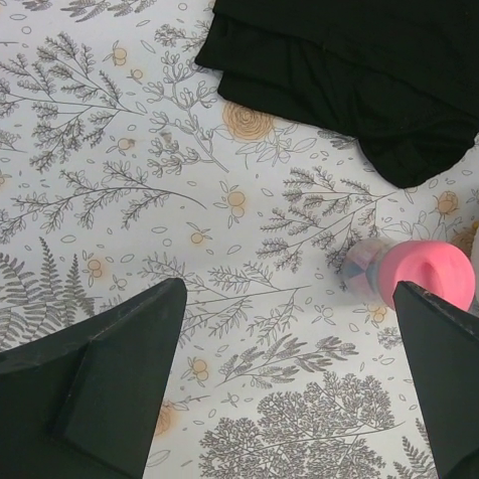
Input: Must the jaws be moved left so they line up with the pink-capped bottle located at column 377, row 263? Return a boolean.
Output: False
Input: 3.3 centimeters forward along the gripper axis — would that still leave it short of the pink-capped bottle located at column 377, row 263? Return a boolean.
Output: True
